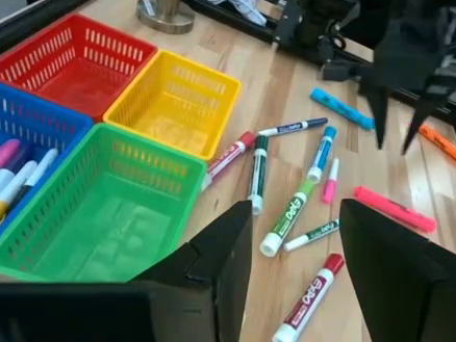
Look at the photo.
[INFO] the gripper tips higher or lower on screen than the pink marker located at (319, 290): higher
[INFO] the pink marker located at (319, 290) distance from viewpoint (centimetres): 33
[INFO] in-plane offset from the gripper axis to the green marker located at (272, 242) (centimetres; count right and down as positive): (-1, 15)
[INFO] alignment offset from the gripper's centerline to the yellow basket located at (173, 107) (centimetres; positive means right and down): (-14, 3)
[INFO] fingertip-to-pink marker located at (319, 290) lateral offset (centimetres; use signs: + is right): 4
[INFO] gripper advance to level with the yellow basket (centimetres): 35
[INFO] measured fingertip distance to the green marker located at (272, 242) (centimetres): 25
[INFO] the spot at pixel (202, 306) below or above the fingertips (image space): below
